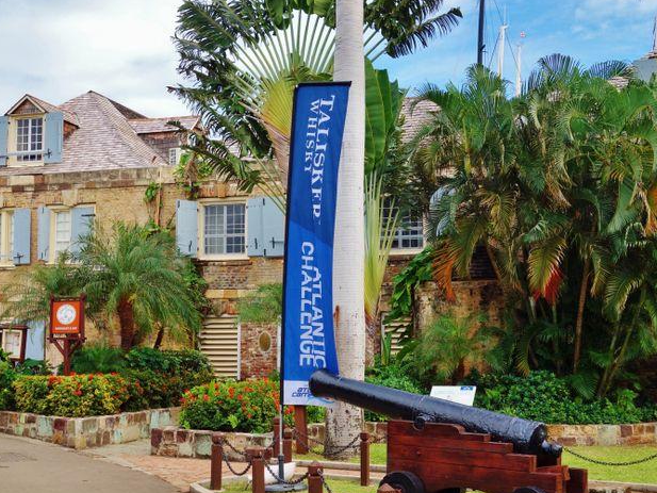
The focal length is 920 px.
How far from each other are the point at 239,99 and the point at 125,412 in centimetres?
640

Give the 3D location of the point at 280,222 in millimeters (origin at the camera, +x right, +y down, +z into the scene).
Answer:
(-1125, -574, 21629)

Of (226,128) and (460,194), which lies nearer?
(460,194)

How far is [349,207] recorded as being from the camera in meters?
13.8

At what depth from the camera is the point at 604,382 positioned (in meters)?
16.4

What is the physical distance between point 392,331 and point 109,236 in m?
6.87

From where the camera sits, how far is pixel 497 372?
16.4 metres

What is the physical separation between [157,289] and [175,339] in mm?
1660

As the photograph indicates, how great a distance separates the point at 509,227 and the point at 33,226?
13.6 m

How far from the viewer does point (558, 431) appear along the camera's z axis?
605 inches

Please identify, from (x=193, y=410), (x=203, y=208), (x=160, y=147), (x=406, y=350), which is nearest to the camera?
(x=193, y=410)

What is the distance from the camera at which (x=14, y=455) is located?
49.0 ft

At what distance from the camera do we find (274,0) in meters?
17.0

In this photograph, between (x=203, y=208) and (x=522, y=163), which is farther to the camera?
(x=203, y=208)

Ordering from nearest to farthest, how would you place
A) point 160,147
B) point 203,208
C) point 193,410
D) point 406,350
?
point 193,410
point 406,350
point 203,208
point 160,147

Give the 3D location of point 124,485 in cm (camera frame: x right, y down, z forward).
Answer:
(-276, 322, 1234)

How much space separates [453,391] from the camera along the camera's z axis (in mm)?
14316

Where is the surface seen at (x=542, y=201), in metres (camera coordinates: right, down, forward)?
(3.63, -0.76, 15.79)

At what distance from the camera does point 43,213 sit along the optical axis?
23.8 meters

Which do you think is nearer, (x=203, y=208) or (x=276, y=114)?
(x=276, y=114)

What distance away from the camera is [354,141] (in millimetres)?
13938

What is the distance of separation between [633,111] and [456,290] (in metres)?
4.99

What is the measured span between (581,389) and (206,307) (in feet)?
31.8
